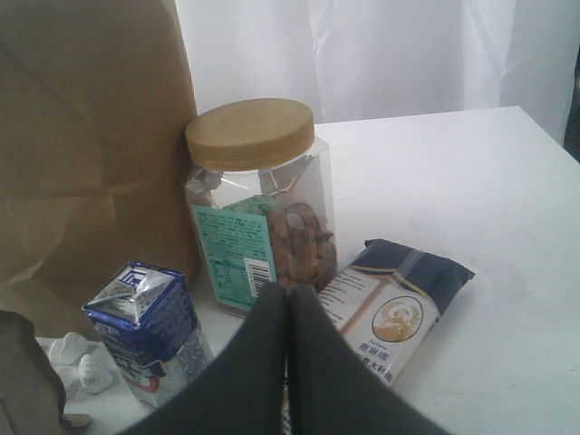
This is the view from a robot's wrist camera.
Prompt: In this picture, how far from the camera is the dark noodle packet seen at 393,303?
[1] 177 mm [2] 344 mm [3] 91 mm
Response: 2

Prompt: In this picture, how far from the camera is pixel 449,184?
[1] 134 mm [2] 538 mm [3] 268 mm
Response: 2

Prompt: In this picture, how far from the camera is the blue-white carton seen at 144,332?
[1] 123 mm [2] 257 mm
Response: 2

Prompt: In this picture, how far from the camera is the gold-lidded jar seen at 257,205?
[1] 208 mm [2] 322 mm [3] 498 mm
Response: 2

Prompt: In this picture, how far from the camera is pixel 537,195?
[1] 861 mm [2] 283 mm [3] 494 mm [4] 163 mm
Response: 3

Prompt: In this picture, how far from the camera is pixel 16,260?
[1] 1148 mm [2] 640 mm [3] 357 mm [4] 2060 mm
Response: 3

